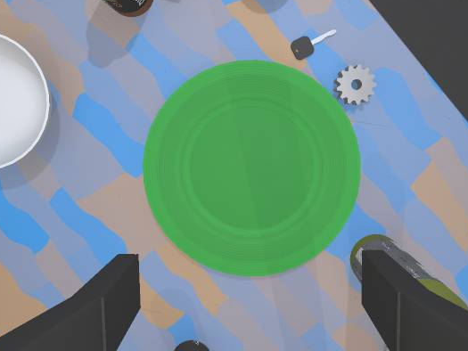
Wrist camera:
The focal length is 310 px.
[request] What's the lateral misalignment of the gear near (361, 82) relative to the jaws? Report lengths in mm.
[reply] For the gear near (361, 82): 135 millimeters right.
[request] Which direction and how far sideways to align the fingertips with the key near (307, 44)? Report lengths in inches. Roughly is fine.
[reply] Approximately 3 inches right.
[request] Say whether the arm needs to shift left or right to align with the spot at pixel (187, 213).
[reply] Left.
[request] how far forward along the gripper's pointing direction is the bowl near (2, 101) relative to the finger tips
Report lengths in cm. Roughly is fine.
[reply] 28 centimeters more.
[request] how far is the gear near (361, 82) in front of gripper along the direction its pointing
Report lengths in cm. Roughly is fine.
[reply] Estimated 26 centimeters.
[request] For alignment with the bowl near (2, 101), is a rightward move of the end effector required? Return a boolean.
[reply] false
